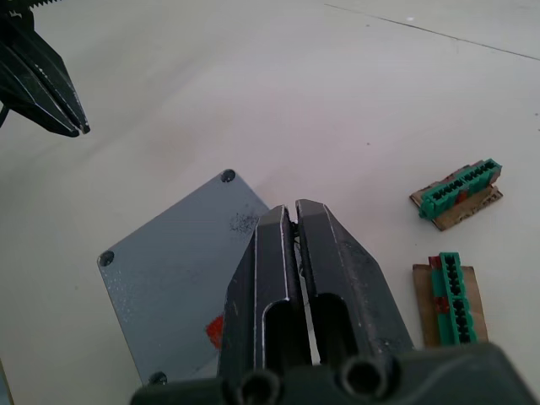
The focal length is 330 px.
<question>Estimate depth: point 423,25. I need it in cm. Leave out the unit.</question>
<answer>29.9</answer>
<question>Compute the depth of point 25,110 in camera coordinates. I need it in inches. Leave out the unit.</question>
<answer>5.6</answer>
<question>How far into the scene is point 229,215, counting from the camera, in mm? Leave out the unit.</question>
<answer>145</answer>
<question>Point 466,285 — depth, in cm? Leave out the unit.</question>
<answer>15.1</answer>
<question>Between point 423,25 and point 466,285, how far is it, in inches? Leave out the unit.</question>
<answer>10.0</answer>
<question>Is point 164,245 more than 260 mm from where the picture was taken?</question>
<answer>no</answer>
